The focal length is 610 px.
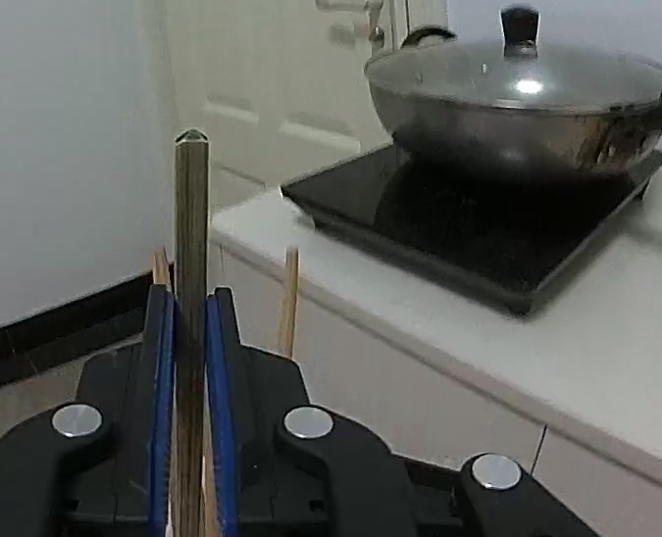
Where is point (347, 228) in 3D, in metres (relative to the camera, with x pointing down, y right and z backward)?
(-0.034, 0.015, -0.531)

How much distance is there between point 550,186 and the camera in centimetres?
48.9

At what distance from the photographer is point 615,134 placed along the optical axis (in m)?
0.43

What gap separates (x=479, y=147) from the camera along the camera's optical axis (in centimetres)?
47.9

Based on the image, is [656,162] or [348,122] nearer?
[656,162]

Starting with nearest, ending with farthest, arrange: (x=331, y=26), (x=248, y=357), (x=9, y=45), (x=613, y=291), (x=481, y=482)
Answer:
(x=481, y=482), (x=248, y=357), (x=613, y=291), (x=331, y=26), (x=9, y=45)

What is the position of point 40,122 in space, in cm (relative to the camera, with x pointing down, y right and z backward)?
(-36.9, -75.0, -141.9)

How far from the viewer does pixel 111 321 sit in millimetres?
1753

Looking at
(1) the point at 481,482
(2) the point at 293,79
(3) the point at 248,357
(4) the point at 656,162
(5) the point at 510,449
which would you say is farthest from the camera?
(2) the point at 293,79

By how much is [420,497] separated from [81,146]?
1637mm

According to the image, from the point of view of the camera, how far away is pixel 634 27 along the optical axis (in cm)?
65.4

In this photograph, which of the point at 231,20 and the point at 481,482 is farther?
the point at 231,20

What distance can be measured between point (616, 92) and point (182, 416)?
1.527 ft

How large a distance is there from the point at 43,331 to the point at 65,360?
0.12 meters

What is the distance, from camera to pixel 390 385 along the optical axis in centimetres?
47.5

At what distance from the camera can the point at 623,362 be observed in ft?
1.27

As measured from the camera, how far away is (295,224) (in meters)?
0.60

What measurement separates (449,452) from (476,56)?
379mm

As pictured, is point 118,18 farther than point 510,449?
Yes

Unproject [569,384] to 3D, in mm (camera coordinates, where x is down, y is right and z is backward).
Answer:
(80, 159, -376)

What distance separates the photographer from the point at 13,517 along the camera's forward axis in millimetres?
59

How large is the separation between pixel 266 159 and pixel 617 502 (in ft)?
3.73

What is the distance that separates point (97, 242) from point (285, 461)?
1716 mm
